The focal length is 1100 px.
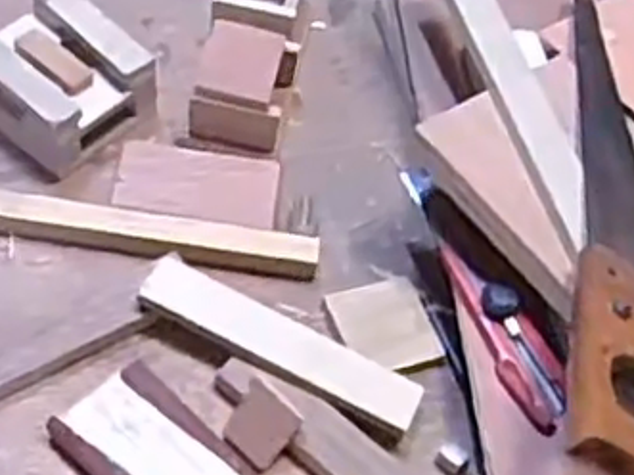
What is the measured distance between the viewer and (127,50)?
71.5 centimetres

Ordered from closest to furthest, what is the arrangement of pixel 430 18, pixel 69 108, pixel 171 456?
pixel 171 456 < pixel 69 108 < pixel 430 18

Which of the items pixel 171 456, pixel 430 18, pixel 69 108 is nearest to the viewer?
pixel 171 456

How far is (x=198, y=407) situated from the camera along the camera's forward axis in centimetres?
63.9

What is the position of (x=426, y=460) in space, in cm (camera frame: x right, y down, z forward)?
(6.3, 12.9, 63.8)

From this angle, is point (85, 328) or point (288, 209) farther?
point (288, 209)

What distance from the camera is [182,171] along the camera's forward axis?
2.353 feet

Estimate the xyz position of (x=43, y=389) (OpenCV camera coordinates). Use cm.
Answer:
(-15.7, 8.7, 62.2)

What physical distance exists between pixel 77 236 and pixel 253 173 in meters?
0.121

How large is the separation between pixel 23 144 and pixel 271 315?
20.3 cm

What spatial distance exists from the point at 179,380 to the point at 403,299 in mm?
151

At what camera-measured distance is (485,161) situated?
0.651 metres

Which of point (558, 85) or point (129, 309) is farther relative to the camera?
point (558, 85)

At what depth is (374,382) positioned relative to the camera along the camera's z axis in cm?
64.5

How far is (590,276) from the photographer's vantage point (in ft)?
1.933

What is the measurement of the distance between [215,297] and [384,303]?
107 mm

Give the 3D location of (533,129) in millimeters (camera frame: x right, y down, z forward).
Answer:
(131, -66, 676)

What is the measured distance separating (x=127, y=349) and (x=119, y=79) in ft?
0.609

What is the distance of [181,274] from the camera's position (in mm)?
660

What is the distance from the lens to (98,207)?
70.1cm

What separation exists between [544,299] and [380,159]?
185 millimetres

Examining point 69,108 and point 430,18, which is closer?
point 69,108

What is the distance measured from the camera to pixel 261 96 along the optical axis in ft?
2.364
